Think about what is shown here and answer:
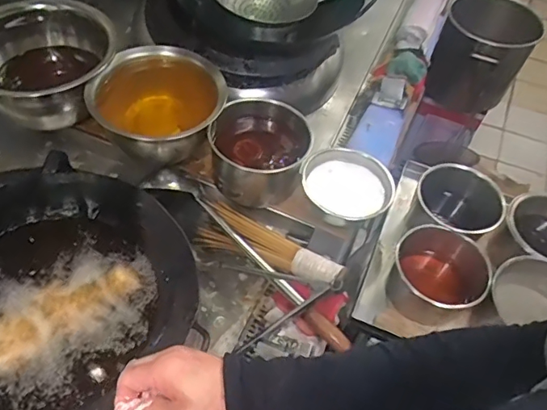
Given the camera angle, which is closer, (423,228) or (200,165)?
(423,228)

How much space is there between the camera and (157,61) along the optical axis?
3.136 ft

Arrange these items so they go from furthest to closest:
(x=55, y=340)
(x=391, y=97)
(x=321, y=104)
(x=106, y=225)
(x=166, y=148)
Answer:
(x=321, y=104), (x=391, y=97), (x=166, y=148), (x=106, y=225), (x=55, y=340)

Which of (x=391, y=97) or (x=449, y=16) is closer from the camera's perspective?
(x=391, y=97)

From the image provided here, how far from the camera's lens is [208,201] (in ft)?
3.116

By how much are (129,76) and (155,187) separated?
0.779 ft

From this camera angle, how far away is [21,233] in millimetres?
818

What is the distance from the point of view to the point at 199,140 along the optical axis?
3.034 ft

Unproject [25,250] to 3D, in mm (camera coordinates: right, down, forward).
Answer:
(-421, 78, 803)

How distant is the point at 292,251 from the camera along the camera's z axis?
2.823 ft

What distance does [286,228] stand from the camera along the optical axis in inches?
39.25

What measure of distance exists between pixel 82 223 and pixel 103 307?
167 mm

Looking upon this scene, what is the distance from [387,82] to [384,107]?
5.6 cm

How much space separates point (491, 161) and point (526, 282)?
1.192m

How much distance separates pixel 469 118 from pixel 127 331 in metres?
1.492

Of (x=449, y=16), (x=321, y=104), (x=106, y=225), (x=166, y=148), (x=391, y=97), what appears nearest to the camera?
(x=106, y=225)

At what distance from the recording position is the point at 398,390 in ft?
1.457

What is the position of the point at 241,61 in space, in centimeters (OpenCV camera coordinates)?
(-7.1, -31.9, 108.7)

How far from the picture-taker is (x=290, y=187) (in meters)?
0.908

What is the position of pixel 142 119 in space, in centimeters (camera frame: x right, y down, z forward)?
(-27.2, -17.7, 99.9)

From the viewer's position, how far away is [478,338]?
18.08 inches

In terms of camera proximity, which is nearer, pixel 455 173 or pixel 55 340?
pixel 55 340

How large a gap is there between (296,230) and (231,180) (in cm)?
17.4
